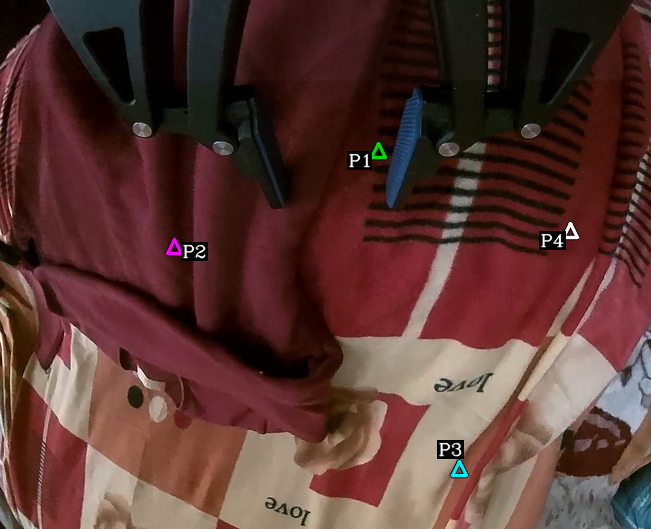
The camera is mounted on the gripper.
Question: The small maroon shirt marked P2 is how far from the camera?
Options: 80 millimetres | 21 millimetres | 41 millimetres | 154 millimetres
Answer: 154 millimetres

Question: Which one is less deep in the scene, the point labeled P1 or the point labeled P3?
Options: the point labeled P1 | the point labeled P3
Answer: the point labeled P1

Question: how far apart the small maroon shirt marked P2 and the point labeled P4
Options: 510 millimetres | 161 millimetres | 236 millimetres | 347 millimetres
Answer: 236 millimetres

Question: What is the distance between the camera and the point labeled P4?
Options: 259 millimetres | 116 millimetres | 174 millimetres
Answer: 116 millimetres

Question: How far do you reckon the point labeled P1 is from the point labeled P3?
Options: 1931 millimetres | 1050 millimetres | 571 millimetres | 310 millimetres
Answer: 310 millimetres

